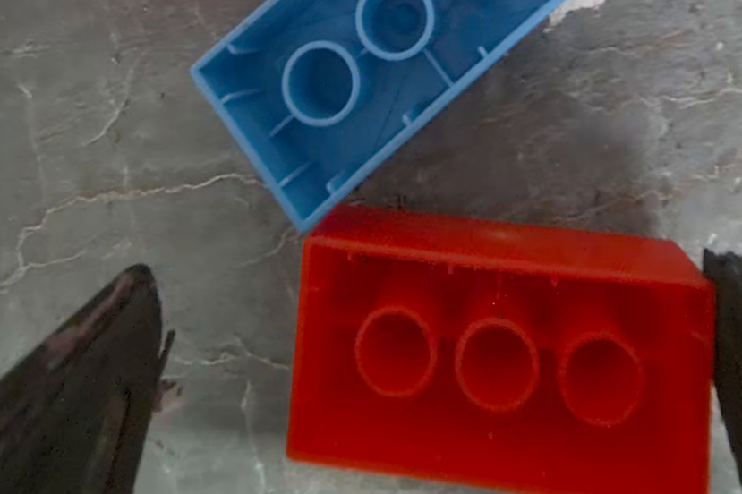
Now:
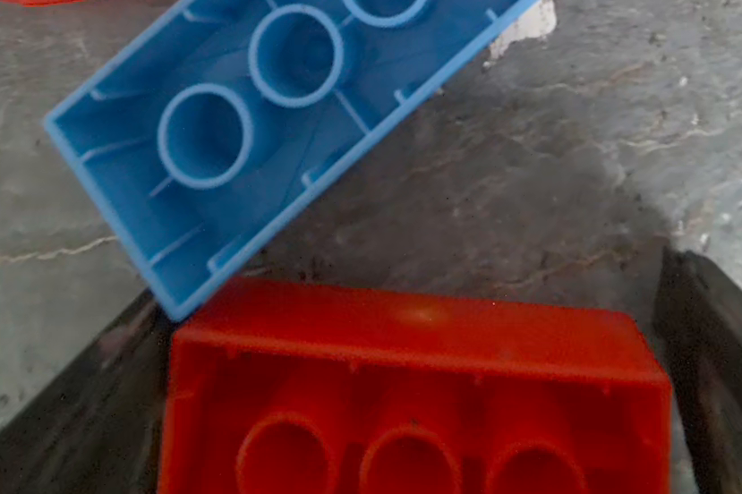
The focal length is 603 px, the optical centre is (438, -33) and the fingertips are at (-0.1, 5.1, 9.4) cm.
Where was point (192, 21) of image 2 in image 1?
out of view
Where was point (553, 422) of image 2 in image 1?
[615, 318]
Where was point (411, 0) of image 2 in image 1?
out of view
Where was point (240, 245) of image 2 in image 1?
[349, 174]
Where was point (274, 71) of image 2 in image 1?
[372, 32]
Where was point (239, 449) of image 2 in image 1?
[357, 334]
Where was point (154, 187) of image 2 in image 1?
[274, 126]
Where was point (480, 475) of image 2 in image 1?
[554, 360]
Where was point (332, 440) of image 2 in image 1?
[433, 329]
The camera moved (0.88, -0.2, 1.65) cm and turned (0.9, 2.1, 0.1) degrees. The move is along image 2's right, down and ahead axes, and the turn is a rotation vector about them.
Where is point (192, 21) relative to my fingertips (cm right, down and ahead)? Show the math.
Match in image 1: out of view, so can't triangulate
Depth ≈ 8.6 cm
Right of the camera = (x − centre x) × depth ÷ focal length = (192 − 438) × 8.6 ÷ 603 = -3.5 cm
Down from the camera = (y − centre y) × depth ÷ focal length = (21 − (-33)) × 8.6 ÷ 603 = 0.8 cm
Offset = (right, down, depth) − fingertips = (-3.5, 0.8, 8.6) − (-0.1, 5.1, 9.4) = (-3.4, -4.3, -0.8) cm
Would closing now pinch that exact spot? no
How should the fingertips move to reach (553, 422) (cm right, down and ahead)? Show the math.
Match in image 1: (615, 318)
Lens distortion: small
Without the rotation = (615, 318) rotated by (-0.9, -2.1, -0.1) degrees = (593, 327)
Shift in y = 327 − 422 = -95 px
Pixels from centre = 327 − (-33) = 360 px
Depth = (focal length × move down − pixels from centre × move ahead) ÷ shift = (603 × (-0.2) − 360 × 1.65) ÷ (-95) = (-120.6 − 594) ÷ (-95) = -714.6 ÷ (-95) = 7.5 cm
Right of the camera ≈ 1.4 cm
Down from the camera ≈ 5.3 cm
Offset = (right, down, depth) − fingertips = (1.4, 5.3, 7.5) − (-0.1, 5.1, 9.4) = (1.5, 0.2, -1.9) cm
Would closing now pinch that exact spot? yes
